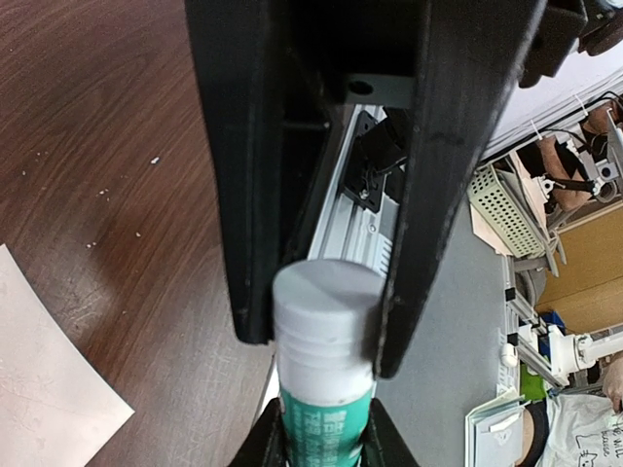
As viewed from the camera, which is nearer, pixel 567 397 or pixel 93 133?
pixel 93 133

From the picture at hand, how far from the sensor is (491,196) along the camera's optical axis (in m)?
0.639

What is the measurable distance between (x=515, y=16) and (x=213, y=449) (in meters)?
0.293

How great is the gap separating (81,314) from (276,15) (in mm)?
243

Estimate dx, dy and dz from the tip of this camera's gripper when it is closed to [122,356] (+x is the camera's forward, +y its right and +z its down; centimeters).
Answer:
(11.1, -14.8, 3.1)

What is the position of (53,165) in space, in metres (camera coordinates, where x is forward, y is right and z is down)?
(0.208, -0.225, -0.065)

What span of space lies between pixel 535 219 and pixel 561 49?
0.726m

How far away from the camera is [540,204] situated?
0.687m

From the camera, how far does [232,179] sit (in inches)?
2.07

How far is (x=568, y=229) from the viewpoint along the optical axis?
2.247 metres

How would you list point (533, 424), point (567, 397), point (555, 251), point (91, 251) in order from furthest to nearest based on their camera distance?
point (555, 251)
point (567, 397)
point (533, 424)
point (91, 251)

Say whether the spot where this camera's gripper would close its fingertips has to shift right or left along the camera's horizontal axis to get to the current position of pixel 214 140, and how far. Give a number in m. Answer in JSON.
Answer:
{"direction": "left", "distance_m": 0.019}

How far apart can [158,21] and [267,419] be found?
46.5 centimetres

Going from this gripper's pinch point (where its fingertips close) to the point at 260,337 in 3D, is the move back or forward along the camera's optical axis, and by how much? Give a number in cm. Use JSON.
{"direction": "back", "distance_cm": 3.1}

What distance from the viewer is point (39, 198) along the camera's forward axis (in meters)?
0.195

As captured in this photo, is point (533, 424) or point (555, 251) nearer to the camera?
point (533, 424)

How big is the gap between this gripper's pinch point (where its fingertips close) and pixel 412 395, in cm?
32.9

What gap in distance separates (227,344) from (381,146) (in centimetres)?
32.4

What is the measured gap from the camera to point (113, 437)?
17.6 cm

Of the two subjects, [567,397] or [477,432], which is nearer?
[477,432]

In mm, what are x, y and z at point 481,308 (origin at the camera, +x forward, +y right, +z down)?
(558, 302, 123)

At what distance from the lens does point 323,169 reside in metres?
0.088

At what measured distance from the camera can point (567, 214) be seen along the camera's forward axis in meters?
1.510

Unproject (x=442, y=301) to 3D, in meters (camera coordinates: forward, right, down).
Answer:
(0.478, 0.189, 0.089)

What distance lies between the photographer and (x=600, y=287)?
1.825m

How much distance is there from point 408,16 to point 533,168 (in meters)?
1.324

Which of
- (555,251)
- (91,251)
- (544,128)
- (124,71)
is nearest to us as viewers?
(91,251)
